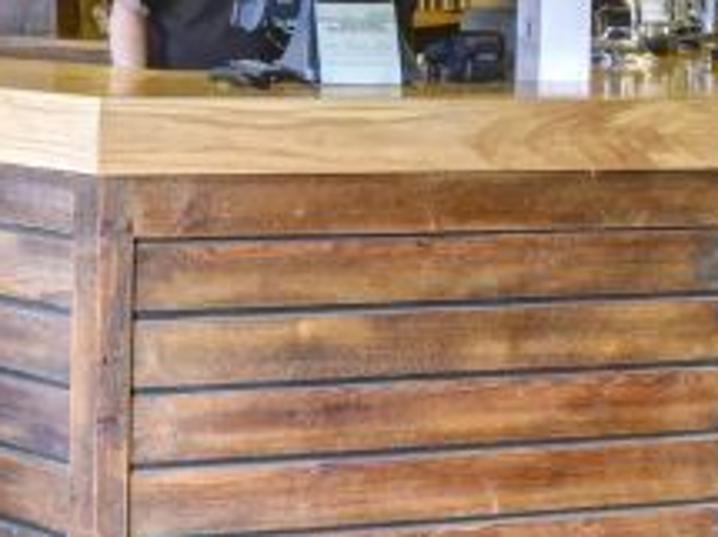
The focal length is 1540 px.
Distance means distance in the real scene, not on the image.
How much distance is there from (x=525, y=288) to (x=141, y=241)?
0.63 m

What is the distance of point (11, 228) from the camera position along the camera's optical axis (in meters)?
2.34

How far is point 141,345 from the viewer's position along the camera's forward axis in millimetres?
2281

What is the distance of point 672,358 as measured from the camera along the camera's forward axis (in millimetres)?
2591

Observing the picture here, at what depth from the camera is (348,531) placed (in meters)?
2.44

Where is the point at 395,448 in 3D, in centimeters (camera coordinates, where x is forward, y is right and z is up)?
(245, 6, -28)

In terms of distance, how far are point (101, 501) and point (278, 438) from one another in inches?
11.4

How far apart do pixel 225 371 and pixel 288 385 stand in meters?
0.11

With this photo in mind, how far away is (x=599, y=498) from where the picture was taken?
257 centimetres

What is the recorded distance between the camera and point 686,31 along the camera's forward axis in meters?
4.12

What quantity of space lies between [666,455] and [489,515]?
324 mm

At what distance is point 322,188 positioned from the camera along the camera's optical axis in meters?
2.34

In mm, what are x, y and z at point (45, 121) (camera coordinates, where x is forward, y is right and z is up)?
(2231, -462, 216)

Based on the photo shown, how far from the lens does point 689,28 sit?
418 centimetres

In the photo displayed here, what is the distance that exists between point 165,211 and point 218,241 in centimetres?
10

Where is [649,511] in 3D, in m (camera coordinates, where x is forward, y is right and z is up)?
(2.61, 0.48, -0.40)

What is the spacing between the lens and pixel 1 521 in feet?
7.91

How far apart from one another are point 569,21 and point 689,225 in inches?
19.7
